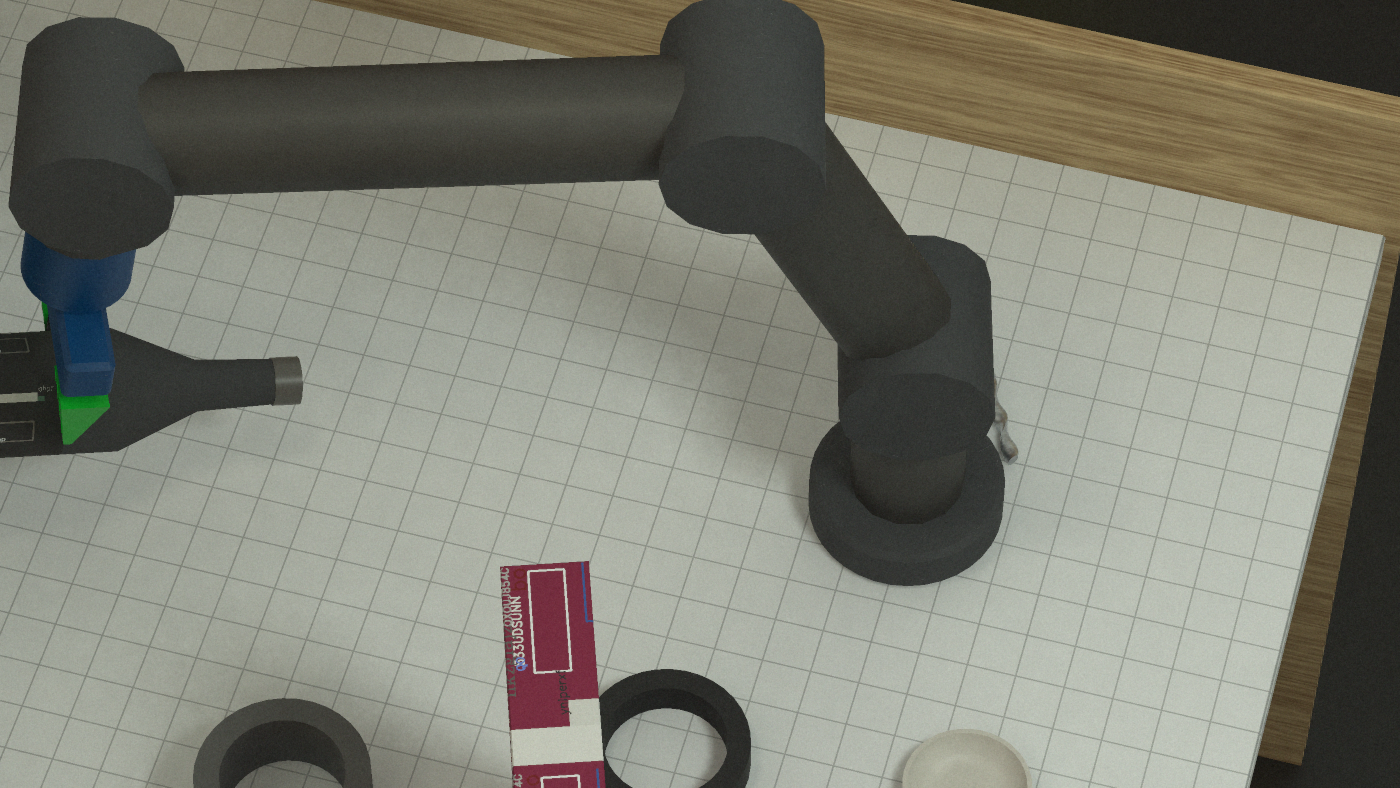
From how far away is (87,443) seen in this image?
3157 millimetres

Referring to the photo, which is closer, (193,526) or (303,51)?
(193,526)

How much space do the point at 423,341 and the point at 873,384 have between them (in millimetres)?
394

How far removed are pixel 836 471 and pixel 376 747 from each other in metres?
0.338

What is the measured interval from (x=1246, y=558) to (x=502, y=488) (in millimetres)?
472

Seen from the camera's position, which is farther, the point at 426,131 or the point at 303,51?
the point at 303,51

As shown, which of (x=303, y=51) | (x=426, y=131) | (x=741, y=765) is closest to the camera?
(x=426, y=131)

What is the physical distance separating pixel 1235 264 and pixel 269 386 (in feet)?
2.128

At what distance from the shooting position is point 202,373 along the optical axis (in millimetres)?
3183

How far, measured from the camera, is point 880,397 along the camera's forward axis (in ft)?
10.121

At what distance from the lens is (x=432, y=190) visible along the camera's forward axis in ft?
11.210

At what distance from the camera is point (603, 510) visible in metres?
3.274

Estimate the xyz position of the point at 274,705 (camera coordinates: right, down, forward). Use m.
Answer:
(-0.258, 0.189, 3.136)

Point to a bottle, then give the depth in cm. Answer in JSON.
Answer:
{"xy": [134, 395], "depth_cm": 315.1}

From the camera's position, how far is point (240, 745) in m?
3.132

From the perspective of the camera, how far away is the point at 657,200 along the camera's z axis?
3412 millimetres

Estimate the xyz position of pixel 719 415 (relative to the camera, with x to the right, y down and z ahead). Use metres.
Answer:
(0.012, 0.014, 3.315)

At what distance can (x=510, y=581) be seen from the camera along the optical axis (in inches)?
113.87
